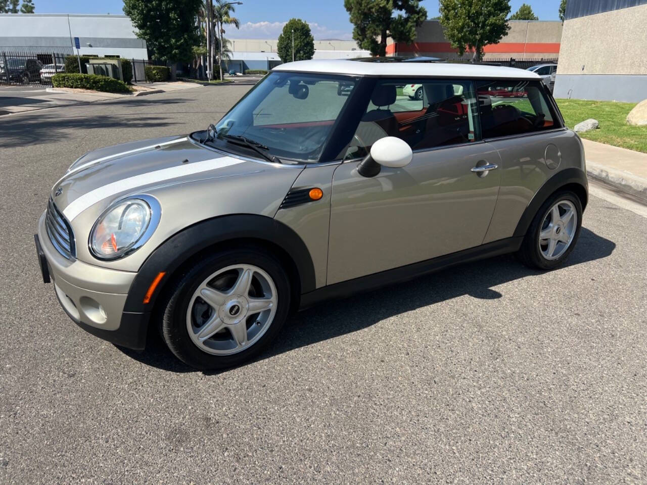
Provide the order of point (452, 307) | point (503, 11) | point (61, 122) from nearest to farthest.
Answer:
point (452, 307)
point (61, 122)
point (503, 11)

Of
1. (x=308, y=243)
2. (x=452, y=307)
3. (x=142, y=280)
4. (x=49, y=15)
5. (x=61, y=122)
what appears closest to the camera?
(x=142, y=280)

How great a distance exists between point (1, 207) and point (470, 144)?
4981mm

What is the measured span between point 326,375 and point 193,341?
2.40 ft

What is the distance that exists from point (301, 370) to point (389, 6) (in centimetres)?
5388

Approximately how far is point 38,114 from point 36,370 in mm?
14827

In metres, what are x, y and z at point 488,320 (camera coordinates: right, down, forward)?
(1.11, 0.52, 3.38)

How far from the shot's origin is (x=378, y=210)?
2.96 meters

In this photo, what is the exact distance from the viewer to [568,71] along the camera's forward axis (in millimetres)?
24438

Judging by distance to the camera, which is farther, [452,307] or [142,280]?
[452,307]

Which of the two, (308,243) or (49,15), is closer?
(308,243)

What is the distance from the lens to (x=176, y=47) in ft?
132

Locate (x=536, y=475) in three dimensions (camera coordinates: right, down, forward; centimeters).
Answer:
(89, 97, 210)

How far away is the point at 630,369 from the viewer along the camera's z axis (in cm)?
285

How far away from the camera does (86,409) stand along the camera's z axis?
7.90ft

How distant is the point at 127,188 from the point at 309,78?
1.43 metres

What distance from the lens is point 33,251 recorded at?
429 centimetres

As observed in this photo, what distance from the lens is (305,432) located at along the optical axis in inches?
91.3

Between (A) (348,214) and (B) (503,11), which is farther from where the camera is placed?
(B) (503,11)

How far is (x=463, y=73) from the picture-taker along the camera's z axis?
3408 mm

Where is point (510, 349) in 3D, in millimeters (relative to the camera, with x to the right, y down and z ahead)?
(1124, 646, 3023)

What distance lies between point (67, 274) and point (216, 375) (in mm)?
915

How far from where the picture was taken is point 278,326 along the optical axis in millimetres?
2852
